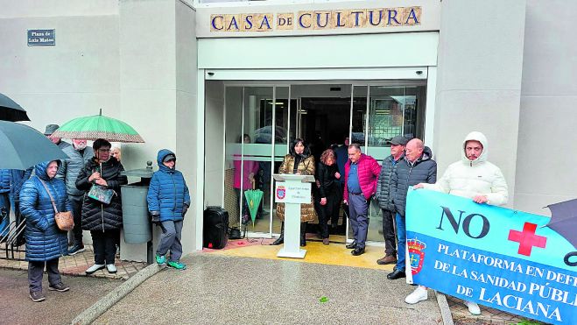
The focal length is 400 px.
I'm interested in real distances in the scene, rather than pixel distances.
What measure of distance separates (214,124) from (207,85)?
694 mm

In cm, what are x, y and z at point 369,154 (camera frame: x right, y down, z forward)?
(137, -13, 677)

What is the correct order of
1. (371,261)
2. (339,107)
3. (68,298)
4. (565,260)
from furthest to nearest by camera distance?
1. (339,107)
2. (371,261)
3. (68,298)
4. (565,260)

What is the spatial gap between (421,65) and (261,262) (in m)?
3.60

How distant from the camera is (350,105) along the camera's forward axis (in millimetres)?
6918

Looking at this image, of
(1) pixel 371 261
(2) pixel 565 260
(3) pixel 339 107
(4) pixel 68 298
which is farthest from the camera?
(3) pixel 339 107

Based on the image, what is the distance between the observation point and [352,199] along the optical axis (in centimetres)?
618

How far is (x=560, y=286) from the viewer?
3.78 meters

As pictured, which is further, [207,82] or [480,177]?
[207,82]

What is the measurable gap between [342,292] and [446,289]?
45.1 inches

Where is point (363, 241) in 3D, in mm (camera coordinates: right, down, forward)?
(1159, 1213, 6133)

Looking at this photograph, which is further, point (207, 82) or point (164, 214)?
point (207, 82)

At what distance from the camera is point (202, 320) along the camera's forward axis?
3943mm

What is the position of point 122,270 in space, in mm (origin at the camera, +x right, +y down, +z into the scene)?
(-2296, 1486, 5500)

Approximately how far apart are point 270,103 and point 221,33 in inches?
62.6

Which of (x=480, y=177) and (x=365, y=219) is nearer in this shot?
(x=480, y=177)

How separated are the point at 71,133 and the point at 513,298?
5207 millimetres

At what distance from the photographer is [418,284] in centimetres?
440

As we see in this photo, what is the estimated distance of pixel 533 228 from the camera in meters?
3.90

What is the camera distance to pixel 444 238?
168 inches

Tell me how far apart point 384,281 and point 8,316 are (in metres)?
4.22

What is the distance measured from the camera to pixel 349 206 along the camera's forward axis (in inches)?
248

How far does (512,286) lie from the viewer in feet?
13.0
